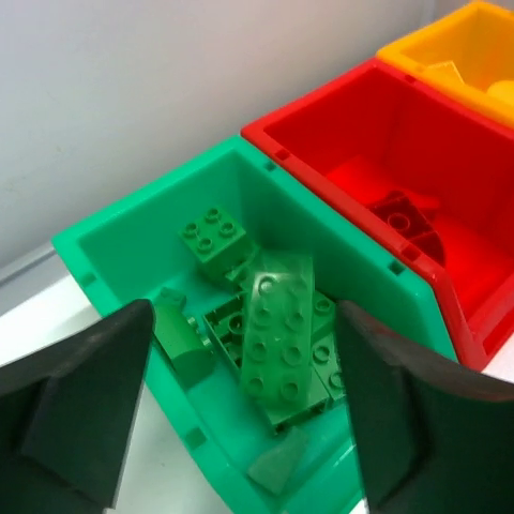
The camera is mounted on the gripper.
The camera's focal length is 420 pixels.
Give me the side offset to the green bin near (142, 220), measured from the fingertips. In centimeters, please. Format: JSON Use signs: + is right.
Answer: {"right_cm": -5.6}
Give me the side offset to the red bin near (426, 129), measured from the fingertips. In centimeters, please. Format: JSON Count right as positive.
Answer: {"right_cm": 11.8}
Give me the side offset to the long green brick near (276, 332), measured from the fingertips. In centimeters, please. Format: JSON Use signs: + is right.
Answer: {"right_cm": 1.5}
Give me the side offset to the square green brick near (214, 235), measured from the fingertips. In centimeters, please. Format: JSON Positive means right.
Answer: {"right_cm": -1.9}
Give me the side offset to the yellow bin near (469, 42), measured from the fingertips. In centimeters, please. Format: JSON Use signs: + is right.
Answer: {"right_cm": 17.6}
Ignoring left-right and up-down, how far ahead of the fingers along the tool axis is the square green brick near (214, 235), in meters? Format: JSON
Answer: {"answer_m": 0.087}
